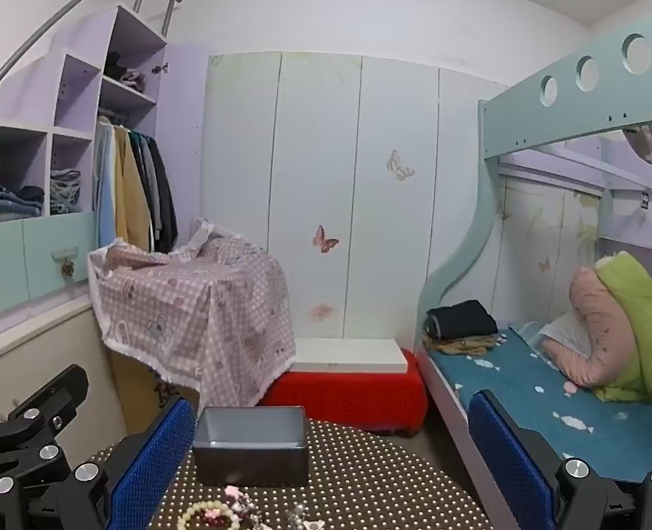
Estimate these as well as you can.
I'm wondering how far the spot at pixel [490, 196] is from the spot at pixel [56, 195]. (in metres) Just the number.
1.89
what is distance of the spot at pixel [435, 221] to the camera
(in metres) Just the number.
1.66
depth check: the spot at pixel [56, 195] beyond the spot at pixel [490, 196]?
No
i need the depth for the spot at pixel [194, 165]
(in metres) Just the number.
1.55
